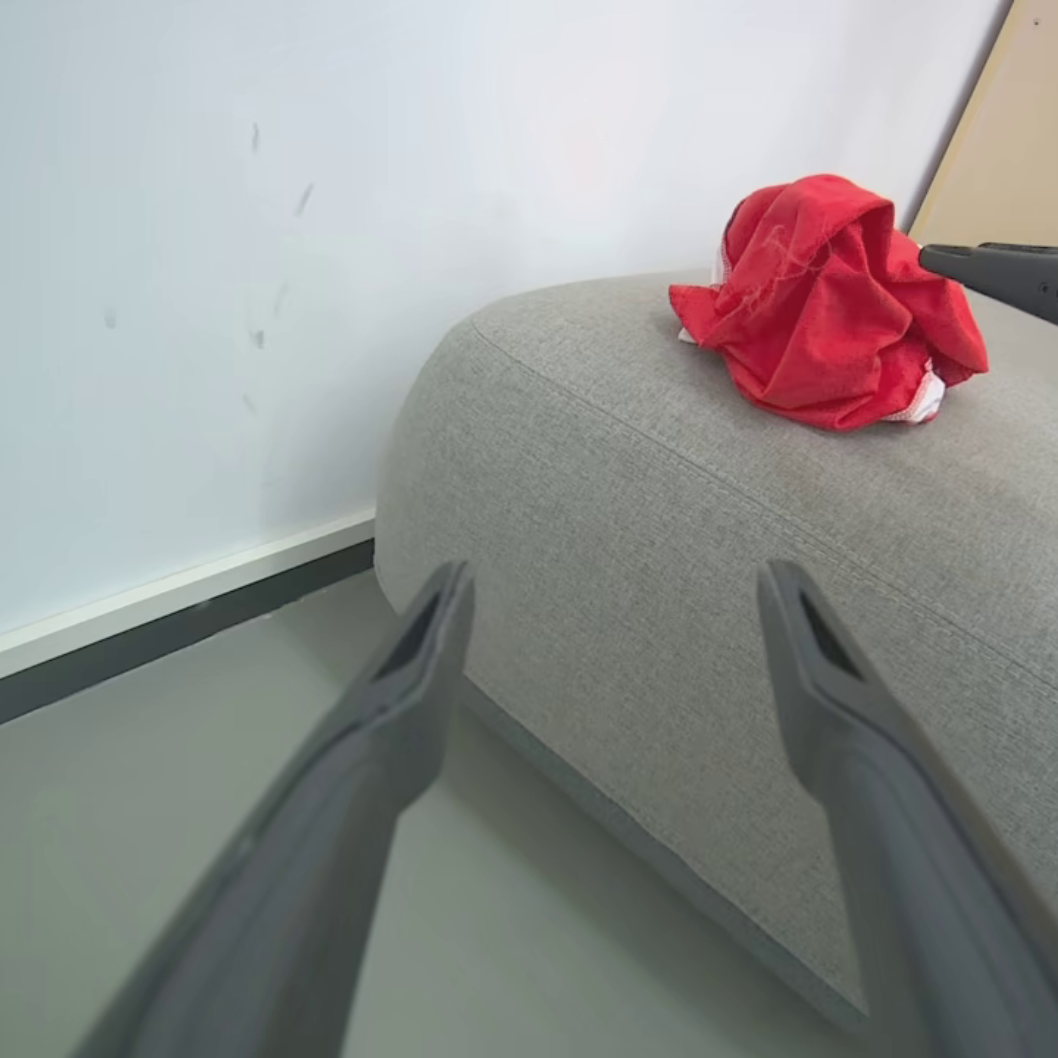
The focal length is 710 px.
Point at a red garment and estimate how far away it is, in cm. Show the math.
Position in the image: (828, 321)
Endpoints: (739, 388), (914, 244)
Apparent span = √((914 − 739)² + (388 − 244)²) = 227 px
Physical span ≈ 11.9 cm
Depth = focal length × physical span ÷ apparent span = 710 × 11.9 ÷ 227 = 37.2 cm
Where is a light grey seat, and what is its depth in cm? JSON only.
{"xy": [1017, 534], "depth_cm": 36.4}
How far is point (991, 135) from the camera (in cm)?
106.6
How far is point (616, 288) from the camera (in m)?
0.51
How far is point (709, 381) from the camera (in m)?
0.42
